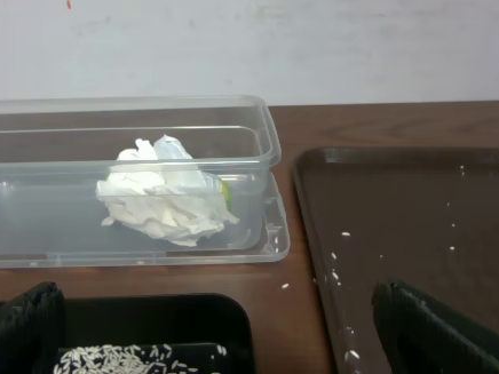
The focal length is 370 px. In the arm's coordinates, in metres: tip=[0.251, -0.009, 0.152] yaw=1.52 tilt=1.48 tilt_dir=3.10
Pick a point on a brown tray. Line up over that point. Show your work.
Brown tray: pixel (457, 215)
Where the gripper would land: below the image
Offset right in the image ≈ 0.239 m
Offset up in the image ≈ 0.225 m
Image right, in the arm's axes = (cos(yaw), sin(yaw)) = (cos(1.52), sin(1.52)) = (0.051, 0.999)
Image up, in the arm's axes = (-sin(yaw), cos(yaw)) = (-0.999, 0.051)
Move = offset right × image right + offset up × image up = 0.239 × (0.051, 0.999) + 0.225 × (-0.999, 0.051) = (-0.213, 0.250) m
Goal = tip + move = (0.251, -0.009) + (-0.213, 0.250) = (0.038, 0.241) m
Distance to move = √((-0.213)² + 0.250²) = 0.328 m
Already lined up (within 0.02 m)? 0.328 ≥ 0.02, so no
